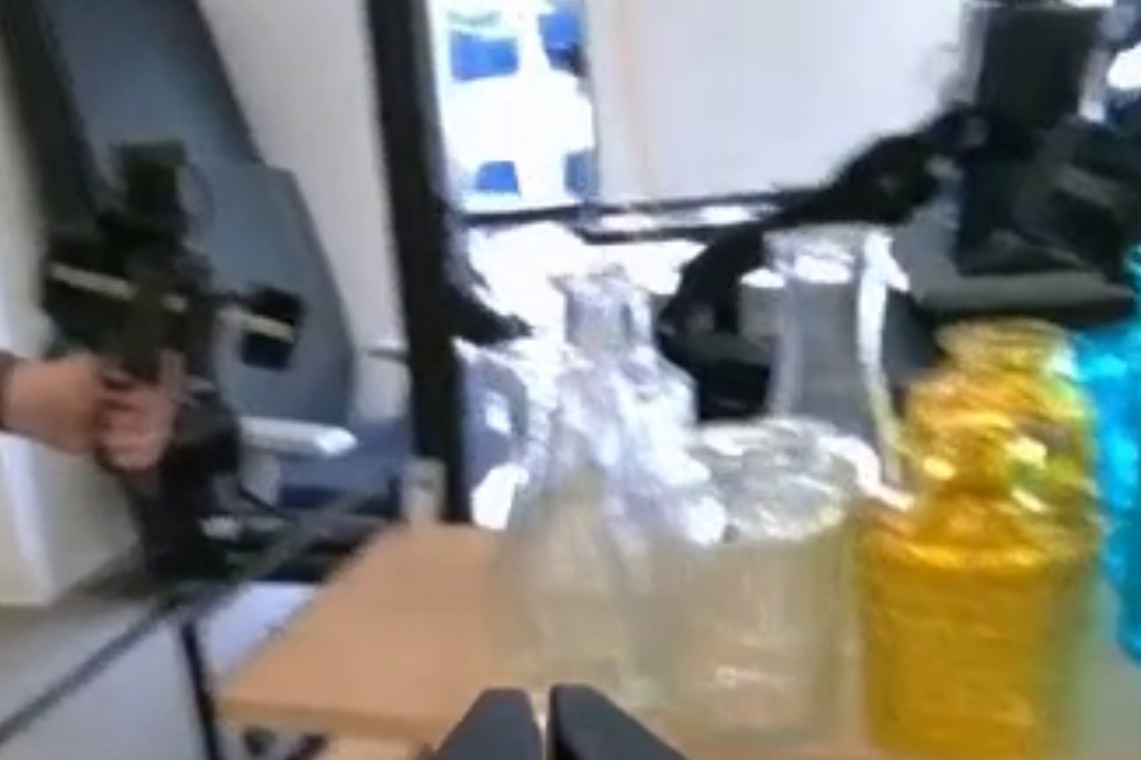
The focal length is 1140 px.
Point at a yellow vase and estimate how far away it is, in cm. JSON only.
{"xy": [978, 541], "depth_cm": 32.6}
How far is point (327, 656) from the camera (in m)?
0.46
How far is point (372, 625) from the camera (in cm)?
48.3
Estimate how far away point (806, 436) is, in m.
0.41
